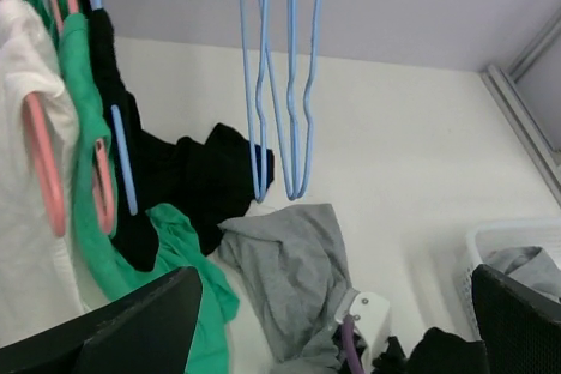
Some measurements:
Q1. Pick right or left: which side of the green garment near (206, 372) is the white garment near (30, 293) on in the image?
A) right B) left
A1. B

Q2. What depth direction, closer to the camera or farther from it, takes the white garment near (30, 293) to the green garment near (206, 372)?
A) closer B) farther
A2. B

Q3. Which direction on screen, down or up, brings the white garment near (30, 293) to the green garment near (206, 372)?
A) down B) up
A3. A

